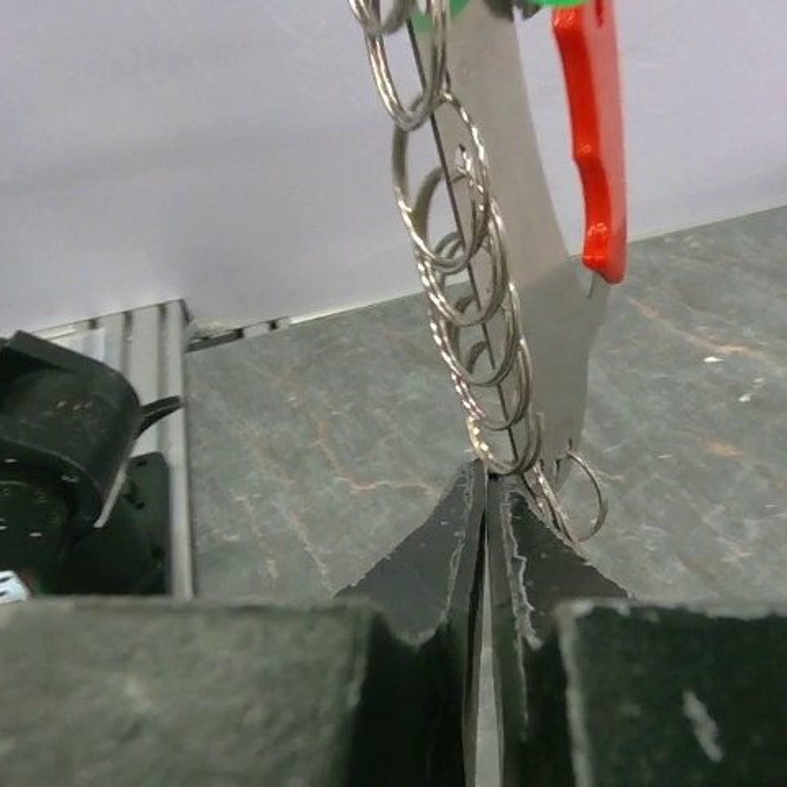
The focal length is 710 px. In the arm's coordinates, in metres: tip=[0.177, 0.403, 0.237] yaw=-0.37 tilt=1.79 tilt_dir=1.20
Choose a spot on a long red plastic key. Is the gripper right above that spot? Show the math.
Long red plastic key: pixel (597, 148)
Spot straight below the gripper: (485, 475)
Gap right in the picture ~ 0.023 m
Gap up in the picture ~ 0.032 m
Picture right, in the arm's axes = (cos(yaw), sin(yaw)) = (cos(-0.37), sin(-0.37)) = (0.932, -0.362)
Picture up, in the arm's axes = (-sin(yaw), cos(yaw)) = (0.362, 0.932)
Move = gap right * picture right + gap up * picture up = 0.023 * (0.932, -0.362) + 0.032 * (0.362, 0.932) = (0.033, 0.021) m
Target = tip + move = (0.177, 0.403) + (0.033, 0.021) = (0.210, 0.424) m
Length of the move = sqrt(0.033**2 + 0.021**2) = 0.039 m
Lined up (within 0.02 m)? 0.039 >= 0.02, so no
